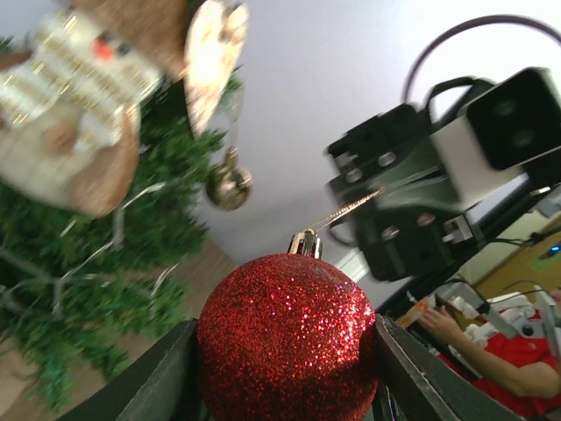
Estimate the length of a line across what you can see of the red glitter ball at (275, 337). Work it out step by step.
Real size ≈ 4.0 cm
Opposite edges: (197, 337), (373, 337)
Size in pixels = 373 − 197 = 176 px
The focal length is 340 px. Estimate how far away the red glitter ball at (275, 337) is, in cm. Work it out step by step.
Depth = focal length × real size / size in pixels = 340 × 4.0 / 176 = 7.7 cm
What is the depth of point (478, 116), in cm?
17.9
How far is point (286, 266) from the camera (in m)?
0.085
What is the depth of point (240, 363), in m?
0.071
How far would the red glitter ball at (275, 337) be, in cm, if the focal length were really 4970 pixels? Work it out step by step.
Depth = focal length × real size / size in pixels = 4970 × 4.0 / 176 = 113.0 cm
